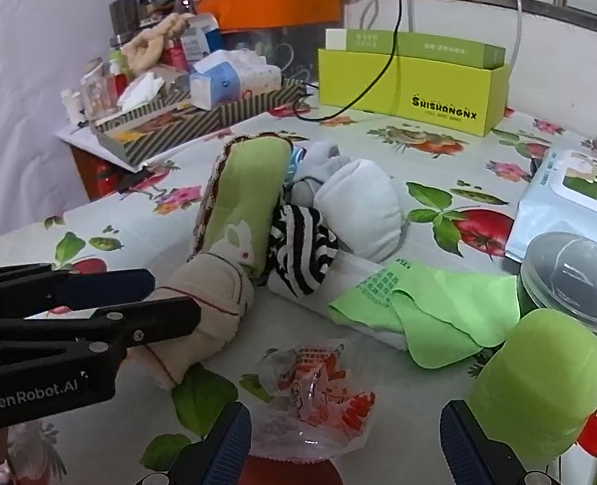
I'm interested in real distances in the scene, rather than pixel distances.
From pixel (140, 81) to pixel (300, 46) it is 33.6 centimeters.
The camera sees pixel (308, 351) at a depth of 17.1 centimeters.
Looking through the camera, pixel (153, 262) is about 28.6 centimeters away.
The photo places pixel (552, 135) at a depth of 47.5 centimeters.
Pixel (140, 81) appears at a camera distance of 69.4 centimeters.
